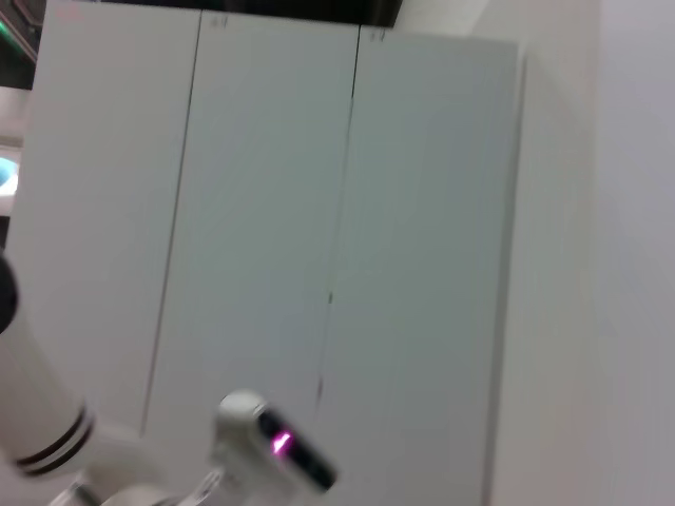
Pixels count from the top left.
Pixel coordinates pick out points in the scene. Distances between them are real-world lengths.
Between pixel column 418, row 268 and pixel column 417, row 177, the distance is 6.5 in.
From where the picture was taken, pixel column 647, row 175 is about 29.1 in away.
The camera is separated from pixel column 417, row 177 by 45.4 in.
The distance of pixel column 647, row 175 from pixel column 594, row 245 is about 5.1 in.
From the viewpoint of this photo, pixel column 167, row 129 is 44.8 in away.
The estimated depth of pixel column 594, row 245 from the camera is 33.2 in.
